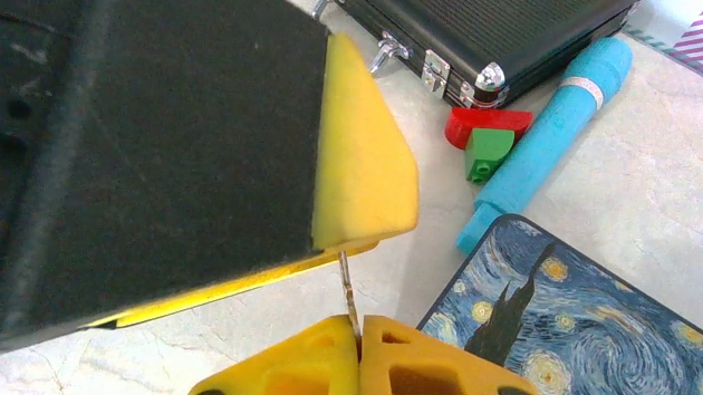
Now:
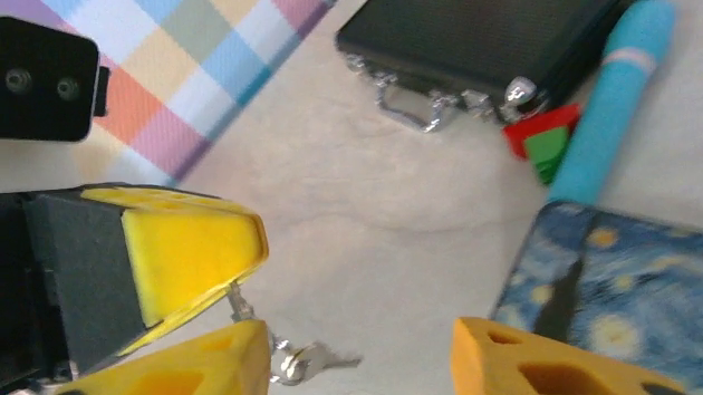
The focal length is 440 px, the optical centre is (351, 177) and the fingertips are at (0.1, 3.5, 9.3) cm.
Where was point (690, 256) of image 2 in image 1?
[629, 313]
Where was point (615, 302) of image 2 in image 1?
[554, 341]
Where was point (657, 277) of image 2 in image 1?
[597, 326]
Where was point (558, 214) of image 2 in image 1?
[515, 230]
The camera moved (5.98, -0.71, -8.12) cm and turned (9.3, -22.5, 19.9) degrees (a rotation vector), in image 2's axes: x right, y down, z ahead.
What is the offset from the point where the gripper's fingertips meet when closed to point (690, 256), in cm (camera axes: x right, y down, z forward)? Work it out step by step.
Match in image 1: (629, 313)
Lens distortion: small
Without the rotation = (629, 313) rotated by (-9.3, 22.5, -19.9) degrees = (1083, 280)
Parallax in x = 1083 - 690 = 393 px
Pixels from centre = 1083 - 351 = 732 px
Depth = (focal length · move right - pixels from centre · move ahead) / parallax = (440 · 5.98 - 732 · (-8.12)) / 393 = (2631.2 - (-5943.84)) / 393 = 8575.04 / 393 = 21.8 cm
Right of the camera ≈ 17.0 cm
Down from the camera ≈ 3.9 cm
From the fingertips = (right, down, depth) - fingertips = (17.0, 3.9, 21.8) - (0.1, 3.5, 9.3) = (16.9, 0.4, 12.5) cm
Between the fingers? no
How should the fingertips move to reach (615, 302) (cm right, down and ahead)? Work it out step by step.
Match in image 1: (554, 341)
Lens distortion: small
Without the rotation = (554, 341) rotated by (-9.3, 22.5, -19.9) degrees = (950, 352)
Parallax in x = 950 - 615 = 335 px
Pixels from centre = 950 - 351 = 599 px
Depth = (focal length · move right - pixels from centre · move ahead) / parallax = (440 · 5.98 - 599 · (-8.12)) / 335 = (2631.2 - (-4863.88)) / 335 = 7495.08 / 335 = 22.4 cm
Right of the camera ≈ 13.6 cm
Down from the camera ≈ 6.5 cm
From the fingertips = (right, down, depth) - fingertips = (13.6, 6.5, 22.4) - (0.1, 3.5, 9.3) = (13.5, 3.0, 13.1) cm
Between the fingers? no
